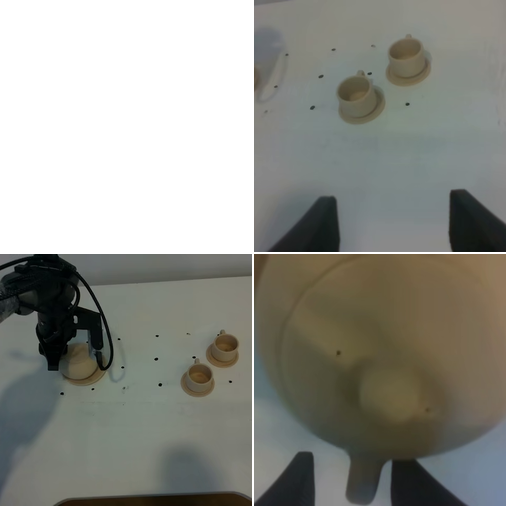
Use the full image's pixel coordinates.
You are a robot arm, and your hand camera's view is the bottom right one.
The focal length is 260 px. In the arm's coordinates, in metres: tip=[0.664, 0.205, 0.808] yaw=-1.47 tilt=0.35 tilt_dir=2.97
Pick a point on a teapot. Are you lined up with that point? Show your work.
Teapot: pixel (386, 348)
Spot straight below the gripper: (360, 382)
Gap right in the image ≈ 0.005 m
Gap up in the image ≈ 0.062 m
Image right, in the arm's axes = (cos(yaw), sin(yaw)) = (cos(-1.47), sin(-1.47)) = (0.101, -0.995)
Image up, in the arm's axes = (-sin(yaw), cos(yaw)) = (0.995, 0.101)
Move = gap right · image right + gap up · image up = 0.005 · (0.101, -0.995) + 0.062 · (0.995, 0.101) = (0.062, 0.001) m
New position = tip + move = (0.664, 0.205) + (0.062, 0.001) = (0.726, 0.206) m
Length of the move = √(0.062² + 0.001²) = 0.062 m
Lined up (within 0.02 m)? 0.062 ≥ 0.02, so no
